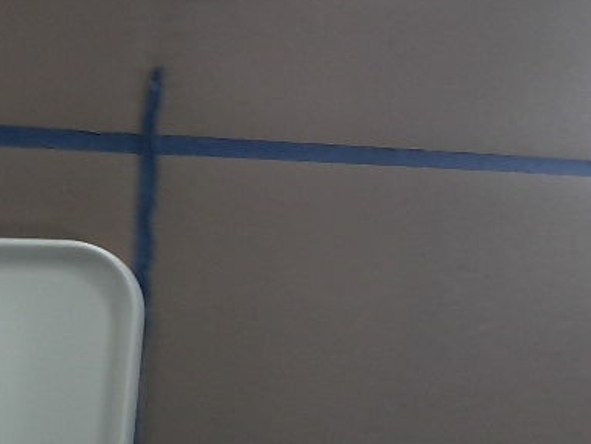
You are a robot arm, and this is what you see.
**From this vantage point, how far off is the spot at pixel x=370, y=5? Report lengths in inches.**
15.7

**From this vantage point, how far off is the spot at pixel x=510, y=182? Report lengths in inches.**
17.1

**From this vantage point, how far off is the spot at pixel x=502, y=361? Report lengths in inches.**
16.8

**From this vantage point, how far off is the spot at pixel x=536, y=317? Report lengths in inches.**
17.3

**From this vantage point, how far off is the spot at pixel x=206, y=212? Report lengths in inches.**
14.1

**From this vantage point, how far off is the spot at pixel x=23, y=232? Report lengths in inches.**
12.7

